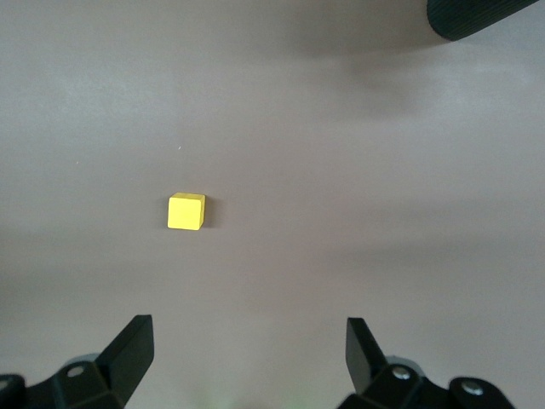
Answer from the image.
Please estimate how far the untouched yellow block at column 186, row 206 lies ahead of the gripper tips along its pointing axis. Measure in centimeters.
Roughly 36.0cm.

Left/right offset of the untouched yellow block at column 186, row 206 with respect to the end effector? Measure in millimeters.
That's 125mm to the left.

